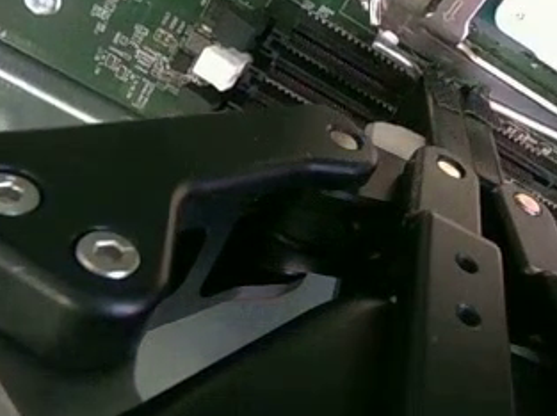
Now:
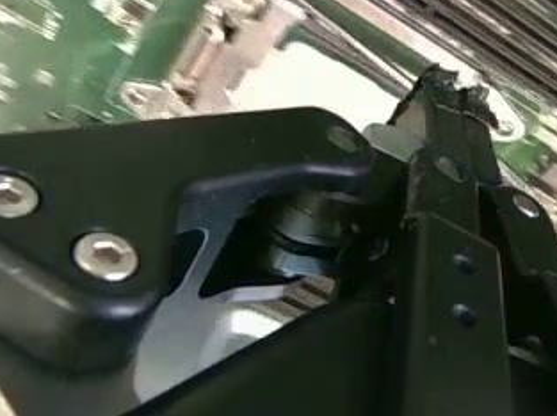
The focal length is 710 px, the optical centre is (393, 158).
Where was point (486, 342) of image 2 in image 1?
on the gripper
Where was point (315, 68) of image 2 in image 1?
out of view
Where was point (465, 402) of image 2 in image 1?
on the gripper
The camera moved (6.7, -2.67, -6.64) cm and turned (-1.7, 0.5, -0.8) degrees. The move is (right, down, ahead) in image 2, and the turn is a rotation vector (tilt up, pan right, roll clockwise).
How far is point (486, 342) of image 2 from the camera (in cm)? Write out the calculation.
Same point in image 1: it moves with the camera, so can't triangulate
Depth by eye ~ 8.0 cm
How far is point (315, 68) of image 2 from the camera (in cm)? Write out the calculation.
Same point in image 1: out of view, so can't triangulate
Depth by eye ~ 19.0 cm
